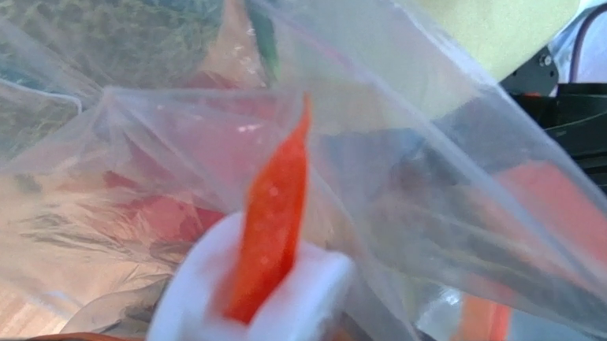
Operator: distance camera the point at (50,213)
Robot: 21 centimetres from the camera.
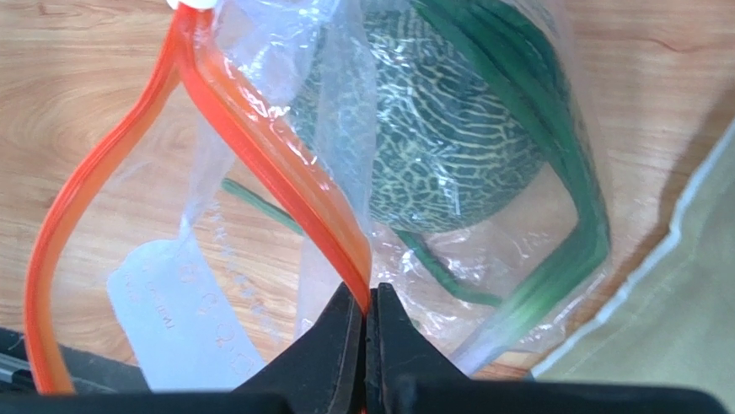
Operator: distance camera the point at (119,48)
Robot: 38 centimetres from the camera.
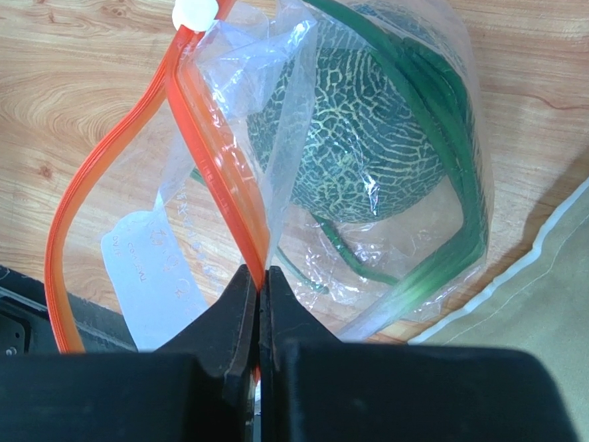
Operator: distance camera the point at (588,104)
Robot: 27 centimetres from the camera.
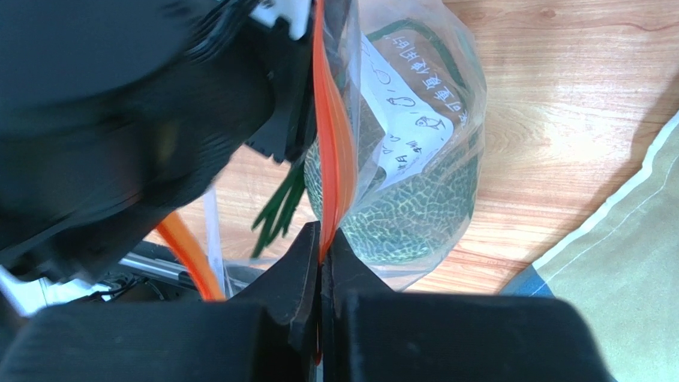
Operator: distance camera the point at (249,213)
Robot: 44 centimetres from the camera.
